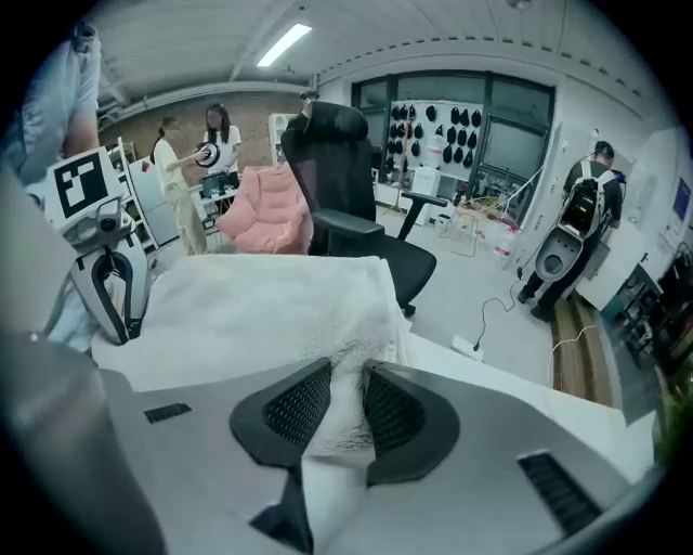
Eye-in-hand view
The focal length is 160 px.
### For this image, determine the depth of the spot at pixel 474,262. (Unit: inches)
Roughly 63.5 inches.

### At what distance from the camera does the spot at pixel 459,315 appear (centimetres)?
107.2 centimetres from the camera.

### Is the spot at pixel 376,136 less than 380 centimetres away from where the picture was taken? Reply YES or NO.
YES

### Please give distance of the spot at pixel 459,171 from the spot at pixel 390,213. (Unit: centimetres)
About 132.6 centimetres apart.

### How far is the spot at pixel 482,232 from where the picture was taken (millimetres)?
Around 1692 millimetres.

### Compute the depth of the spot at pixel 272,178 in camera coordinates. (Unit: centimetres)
115.9 centimetres from the camera.

